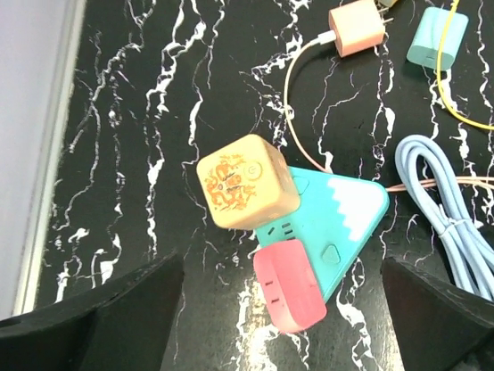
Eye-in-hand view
> Which would a vertical shutter slit moving right-to-left across the frame expose first, the teal socket block at [423, 53] or the pink slotted block at [296, 307]?
The teal socket block
> After a vertical cut through the gripper's center, which piece, left or right, should I keep to get rid of the teal socket block at [423, 53]?
Left
